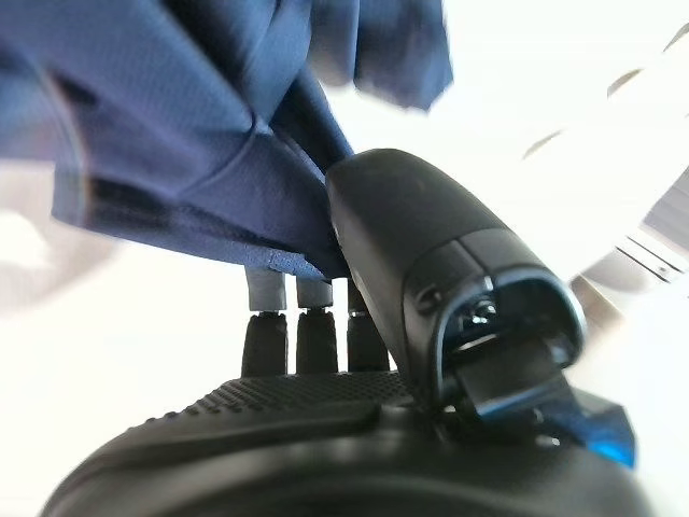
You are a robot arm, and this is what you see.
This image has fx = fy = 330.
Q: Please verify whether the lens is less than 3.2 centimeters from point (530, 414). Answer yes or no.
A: No
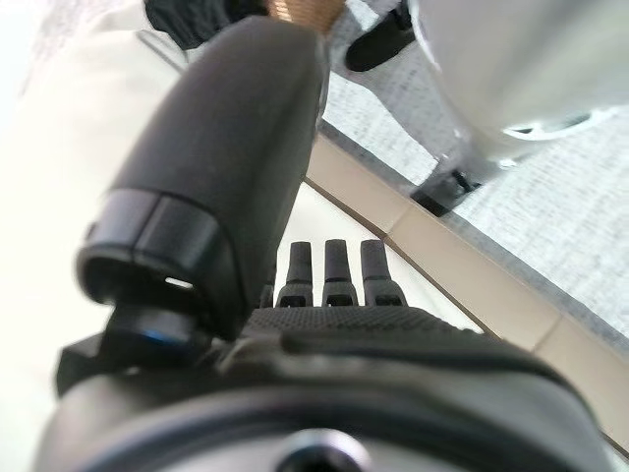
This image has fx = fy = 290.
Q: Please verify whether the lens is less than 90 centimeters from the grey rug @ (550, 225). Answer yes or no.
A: Yes
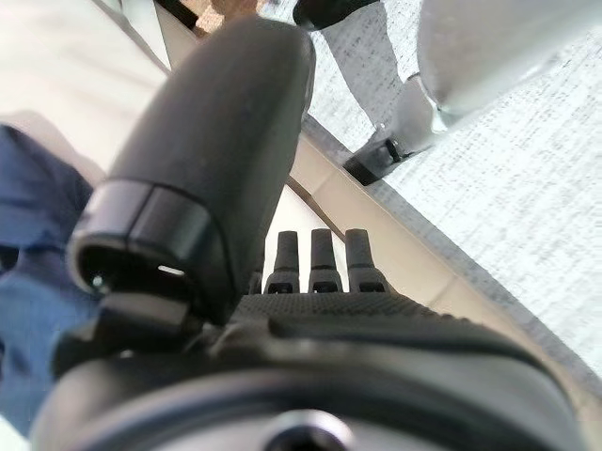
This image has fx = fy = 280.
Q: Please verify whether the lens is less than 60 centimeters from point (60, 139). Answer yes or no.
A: Yes
